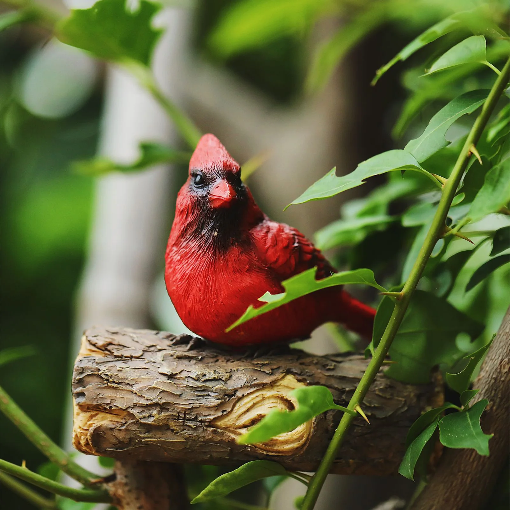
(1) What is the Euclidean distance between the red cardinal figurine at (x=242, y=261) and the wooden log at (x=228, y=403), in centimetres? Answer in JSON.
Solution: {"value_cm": 8.0}
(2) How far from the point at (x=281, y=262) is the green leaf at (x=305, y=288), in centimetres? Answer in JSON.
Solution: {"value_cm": 8.8}
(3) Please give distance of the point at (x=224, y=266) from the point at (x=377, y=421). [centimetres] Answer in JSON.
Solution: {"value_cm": 12.1}
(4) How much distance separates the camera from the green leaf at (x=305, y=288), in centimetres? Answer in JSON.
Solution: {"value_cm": 37.6}
